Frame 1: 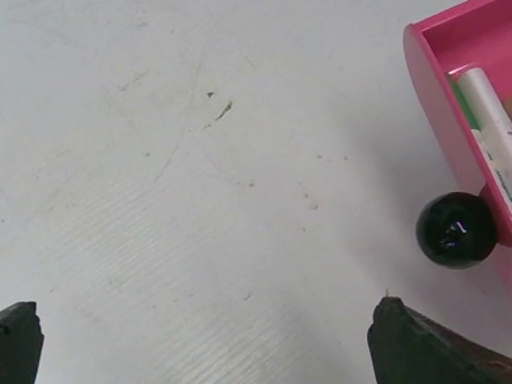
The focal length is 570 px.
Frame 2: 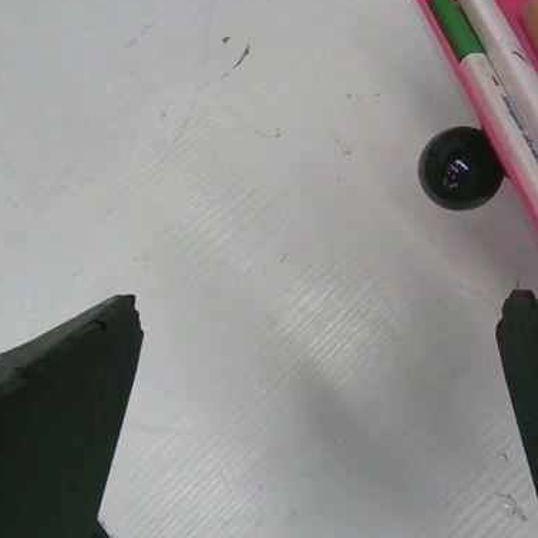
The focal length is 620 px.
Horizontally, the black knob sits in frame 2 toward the right.
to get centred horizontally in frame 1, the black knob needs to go left.
